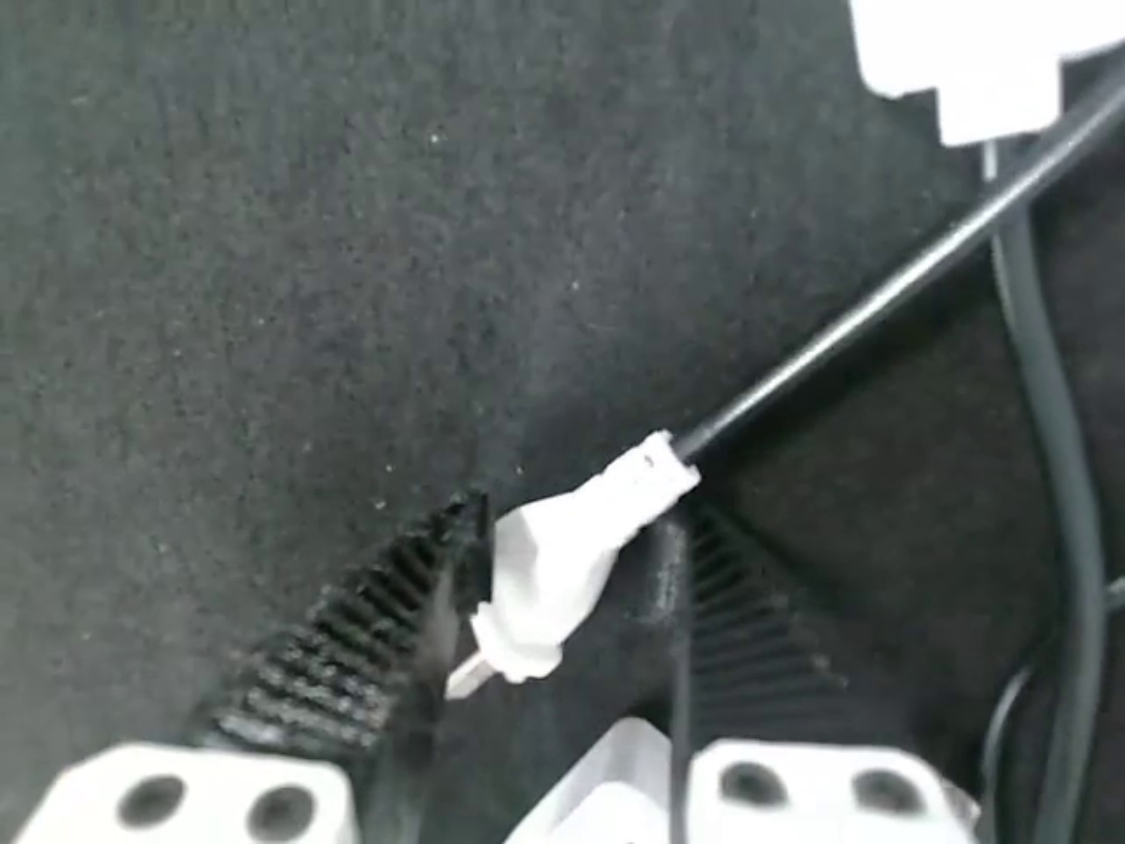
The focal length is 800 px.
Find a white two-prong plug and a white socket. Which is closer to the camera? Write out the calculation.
White two-prong plug: pixel (554, 572), depth ≈ 11.8 cm
White socket: pixel (957, 51), depth ≈ 8.7 cm
Compare the depths: 8.7 < 11.8
Closer: white socket
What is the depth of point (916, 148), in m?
0.097
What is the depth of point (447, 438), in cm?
12.6
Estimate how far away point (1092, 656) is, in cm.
10.4
